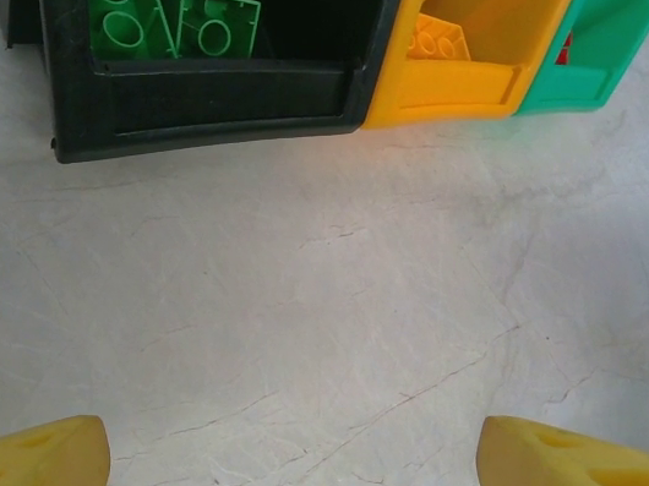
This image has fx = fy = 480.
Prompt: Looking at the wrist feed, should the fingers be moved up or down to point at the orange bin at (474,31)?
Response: Up.

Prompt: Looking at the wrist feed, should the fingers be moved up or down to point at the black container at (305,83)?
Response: Up.

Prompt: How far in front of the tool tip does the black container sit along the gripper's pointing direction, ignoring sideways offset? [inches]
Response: 4.6 in.

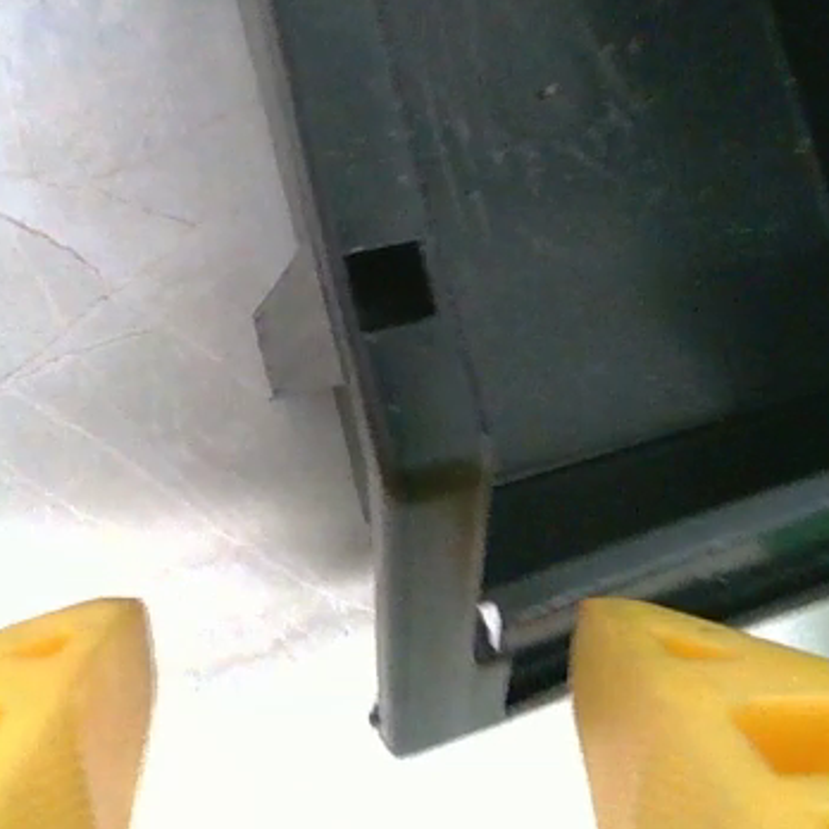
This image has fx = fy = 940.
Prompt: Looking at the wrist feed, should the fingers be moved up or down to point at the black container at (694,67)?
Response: Up.

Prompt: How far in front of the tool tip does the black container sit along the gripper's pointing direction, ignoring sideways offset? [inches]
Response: 4.2 in.

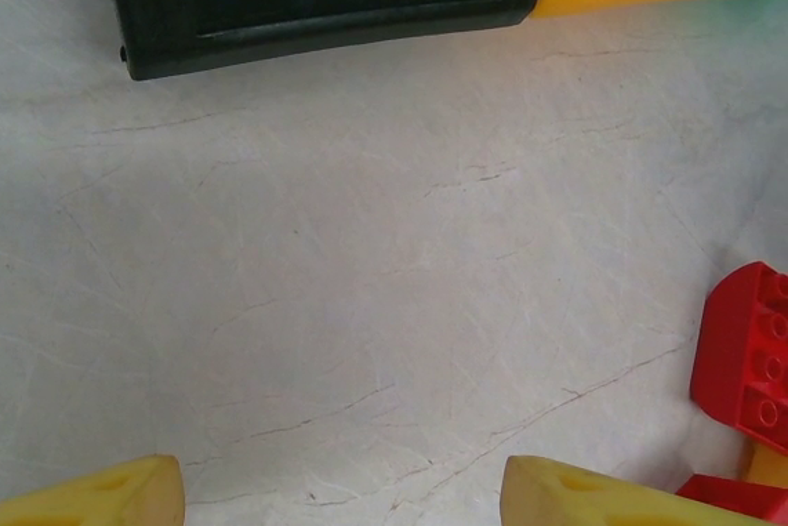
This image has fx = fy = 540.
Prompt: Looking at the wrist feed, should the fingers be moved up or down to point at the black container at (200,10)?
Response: Up.

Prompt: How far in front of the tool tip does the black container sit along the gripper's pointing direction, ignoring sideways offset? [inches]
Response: 2.6 in.

